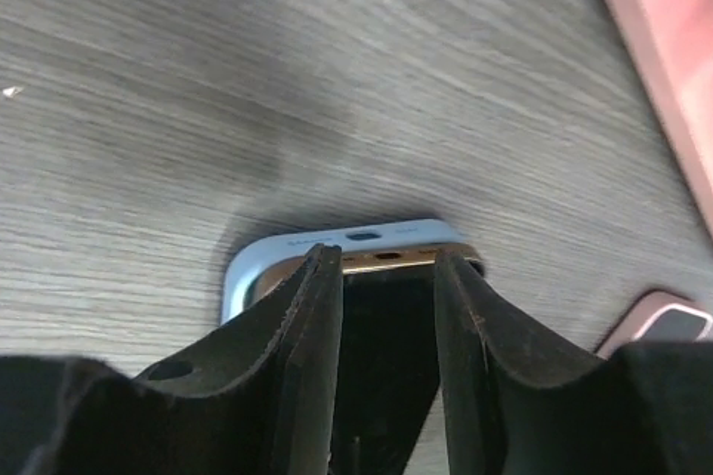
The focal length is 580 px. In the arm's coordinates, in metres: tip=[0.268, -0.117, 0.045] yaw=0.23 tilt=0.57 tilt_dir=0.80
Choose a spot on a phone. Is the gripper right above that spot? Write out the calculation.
Phone: pixel (661, 315)
Where the gripper would land: (334, 194)
Gap right in the image ≈ 0.173 m
Gap up in the image ≈ -0.125 m
Image right, in the arm's axes = (cos(yaw), sin(yaw)) = (cos(0.23), sin(0.23)) = (0.974, 0.228)
Image up, in the arm's axes = (-sin(yaw), cos(yaw)) = (-0.228, 0.974)
Move = gap right × image right + gap up × image up = 0.173 × (0.974, 0.228) + (-0.125) × (-0.228, 0.974) = (0.197, -0.082) m
Target = tip + move = (0.268, -0.117) + (0.197, -0.082) = (0.465, -0.199) m
Length of the move = √(0.197² + (-0.082)²) = 0.213 m
Lined up (within 0.02 m)? 0.213 ≥ 0.02, so no
